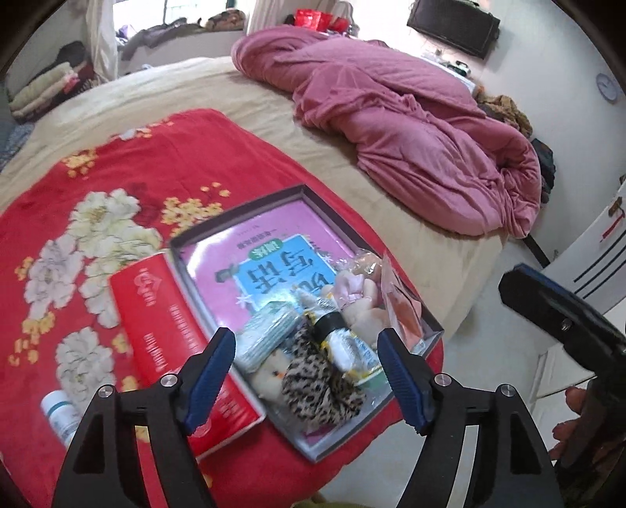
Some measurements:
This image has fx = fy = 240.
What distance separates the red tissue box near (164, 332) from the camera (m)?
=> I'd estimate 0.164 m.
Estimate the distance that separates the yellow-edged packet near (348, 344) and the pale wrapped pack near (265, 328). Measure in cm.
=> 7.7 cm
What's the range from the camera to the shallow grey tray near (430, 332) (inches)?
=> It's about 11.5 in away.
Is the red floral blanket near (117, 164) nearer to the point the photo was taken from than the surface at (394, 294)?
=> No
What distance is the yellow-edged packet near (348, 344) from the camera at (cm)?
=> Roughly 18.8 cm.
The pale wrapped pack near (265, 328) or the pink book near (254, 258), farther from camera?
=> The pink book.
